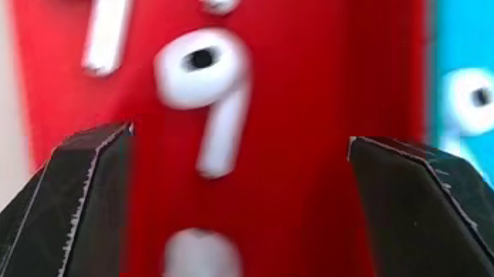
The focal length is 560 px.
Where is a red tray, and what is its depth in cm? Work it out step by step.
Pixel: (328, 17)
Endpoints: (24, 91), (423, 89)
Apparent size = sqrt((423 - 24)**2 + (91 - 89)**2) = 399 px
Actual size ~ 7.7 cm
Distance = focal length * actual size / apparent size = 560 * 7.7 / 399 = 10.8 cm
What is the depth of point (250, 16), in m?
0.116
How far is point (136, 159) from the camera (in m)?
0.119
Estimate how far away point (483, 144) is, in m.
0.131
